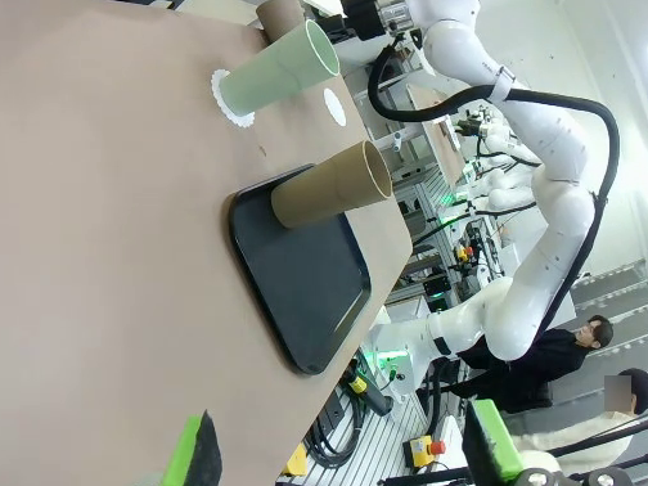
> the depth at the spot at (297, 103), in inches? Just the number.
34.2
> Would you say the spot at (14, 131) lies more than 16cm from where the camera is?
yes
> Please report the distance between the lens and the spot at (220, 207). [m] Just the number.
0.559
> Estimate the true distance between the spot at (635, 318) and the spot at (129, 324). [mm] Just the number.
5246
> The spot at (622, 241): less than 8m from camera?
yes
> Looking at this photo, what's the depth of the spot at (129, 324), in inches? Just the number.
15.2
